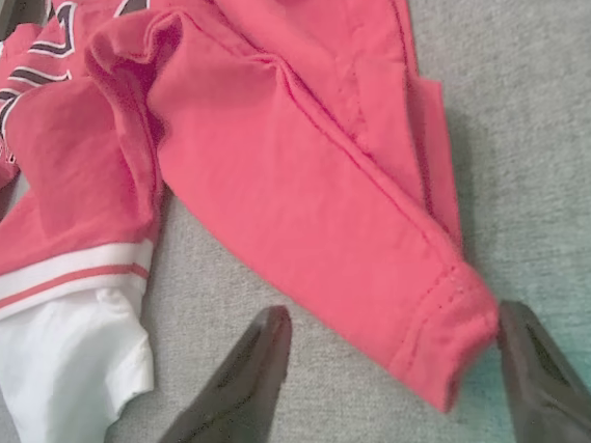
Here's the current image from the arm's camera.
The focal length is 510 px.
As for the surface at x=58, y=339 and the surface at x=346, y=441, the farther away is the surface at x=58, y=339.
As for the surface at x=431, y=157 and the surface at x=57, y=300, the farther away is the surface at x=57, y=300.
As for the surface at x=509, y=165 and the surface at x=165, y=149, the farther away is the surface at x=165, y=149.
